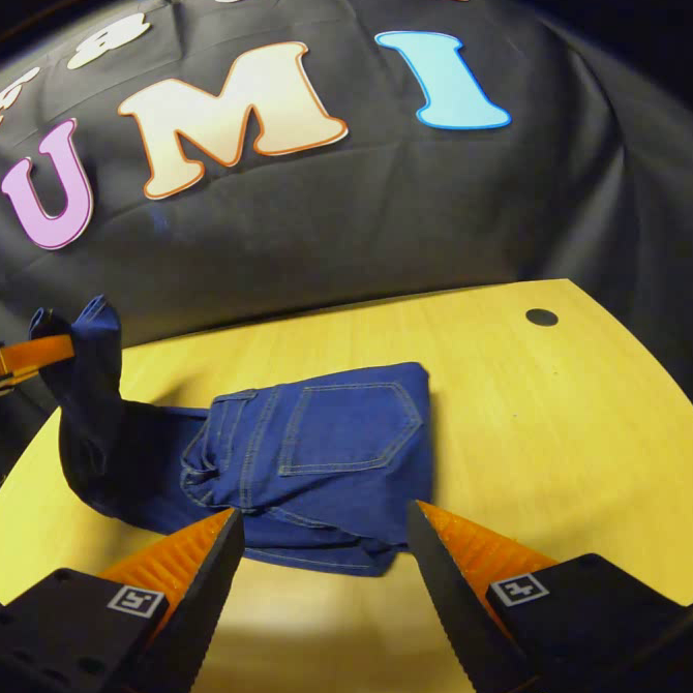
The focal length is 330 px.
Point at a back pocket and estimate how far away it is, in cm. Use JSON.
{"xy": [354, 423], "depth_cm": 31.1}
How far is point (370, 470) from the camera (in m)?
0.27
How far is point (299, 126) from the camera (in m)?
0.42
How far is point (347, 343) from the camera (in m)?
0.56
